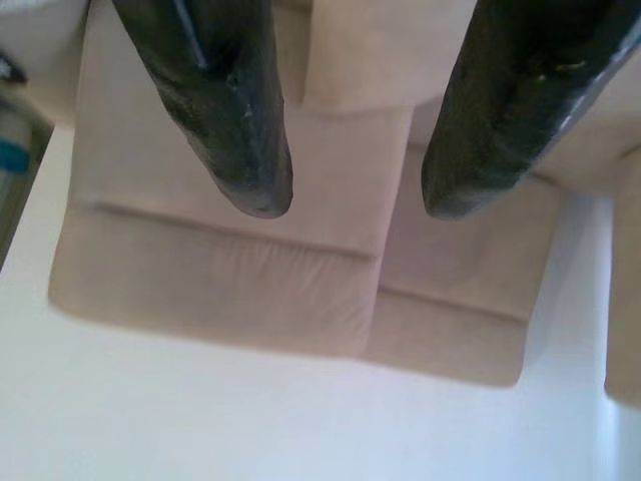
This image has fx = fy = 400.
Query: In three-dimensional space, how far apart are the spot at column 422, row 316 and the spot at column 631, row 169?
Result: ~570 mm.
Query: Who is nearer to the camera, the spot at column 276, row 248 or the spot at column 443, row 367?
Result: The spot at column 276, row 248.
Query: Depth estimate for the spot at column 617, row 288, please.
Result: ~872 mm.
Query: Let me know the depth of the spot at column 355, row 63.
Result: ~555 mm.
Query: From the camera, how far is the spot at column 631, row 169?
Result: ~877 mm.
Query: I want to know how far the spot at column 355, row 63 is from the spot at column 443, row 367.
Result: ~764 mm.
Query: Distance of the spot at column 422, row 316 from the lens?
Result: ~988 mm.
